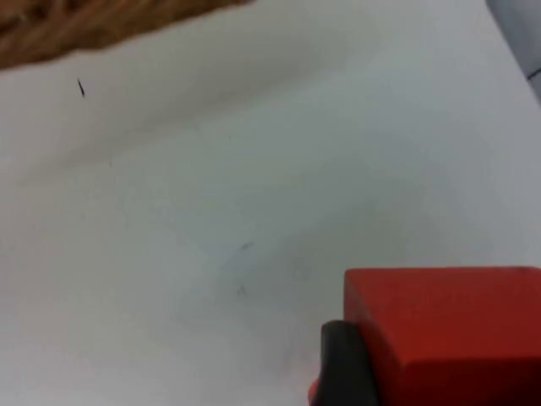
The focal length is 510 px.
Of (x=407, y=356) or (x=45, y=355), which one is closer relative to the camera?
(x=407, y=356)

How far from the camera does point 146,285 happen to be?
39.9 cm

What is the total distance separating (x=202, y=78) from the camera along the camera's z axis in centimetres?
45.1

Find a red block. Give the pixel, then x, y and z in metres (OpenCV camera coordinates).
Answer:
[448,326], at (0.031, 0.019, 0.089)

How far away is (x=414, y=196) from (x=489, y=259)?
9.0cm

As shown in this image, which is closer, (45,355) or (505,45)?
(45,355)

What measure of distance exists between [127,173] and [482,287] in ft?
1.150

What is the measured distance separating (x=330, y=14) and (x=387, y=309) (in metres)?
0.454

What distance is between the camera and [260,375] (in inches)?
15.90

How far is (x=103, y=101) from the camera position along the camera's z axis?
0.425 meters

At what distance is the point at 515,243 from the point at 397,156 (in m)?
0.139

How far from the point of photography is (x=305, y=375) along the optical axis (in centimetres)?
41.2

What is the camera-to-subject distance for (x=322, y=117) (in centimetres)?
47.1

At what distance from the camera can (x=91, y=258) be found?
394mm

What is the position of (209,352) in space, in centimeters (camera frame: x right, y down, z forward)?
(-4.7, 10.4, 39.9)

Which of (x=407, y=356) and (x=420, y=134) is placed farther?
(x=420, y=134)

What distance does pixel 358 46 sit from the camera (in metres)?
0.498

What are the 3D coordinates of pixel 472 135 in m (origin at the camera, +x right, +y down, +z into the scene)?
(0.197, -0.080, 0.506)
